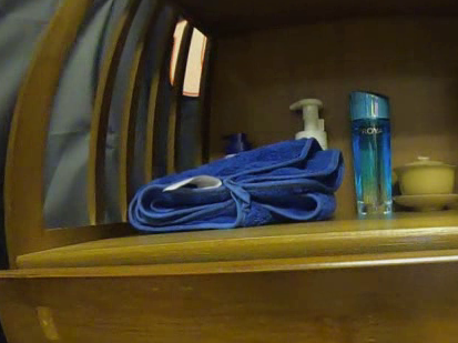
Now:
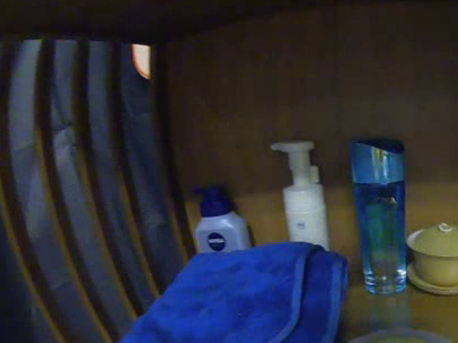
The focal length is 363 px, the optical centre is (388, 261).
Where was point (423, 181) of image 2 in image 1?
[406, 135]
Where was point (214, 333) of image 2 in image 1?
[235, 167]
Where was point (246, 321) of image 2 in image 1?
[264, 160]
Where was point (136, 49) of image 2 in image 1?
[198, 35]
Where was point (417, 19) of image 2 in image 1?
[398, 29]
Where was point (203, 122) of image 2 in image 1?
[238, 93]
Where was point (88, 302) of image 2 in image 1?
[124, 168]
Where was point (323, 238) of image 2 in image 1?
hidden
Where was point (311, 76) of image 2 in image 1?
[323, 63]
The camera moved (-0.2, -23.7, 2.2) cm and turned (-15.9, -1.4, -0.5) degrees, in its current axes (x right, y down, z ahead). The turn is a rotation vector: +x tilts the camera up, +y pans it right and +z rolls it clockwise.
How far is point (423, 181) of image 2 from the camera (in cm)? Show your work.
In image 1: (406, 135)
Lens distortion: too large to triangulate
Depth ~ 40.6 cm
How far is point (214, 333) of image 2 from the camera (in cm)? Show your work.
In image 1: (235, 167)
Lens distortion: too large to triangulate
Depth ~ 24.1 cm
